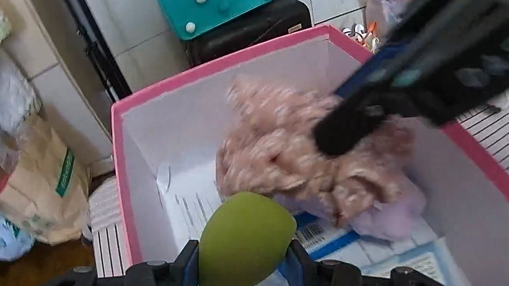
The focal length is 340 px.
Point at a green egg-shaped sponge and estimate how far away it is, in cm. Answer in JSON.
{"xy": [247, 236], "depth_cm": 14.0}
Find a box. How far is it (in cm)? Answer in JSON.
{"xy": [169, 129], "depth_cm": 29.3}
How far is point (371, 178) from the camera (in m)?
0.138
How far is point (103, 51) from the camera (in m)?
0.831
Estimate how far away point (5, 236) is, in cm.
88.1
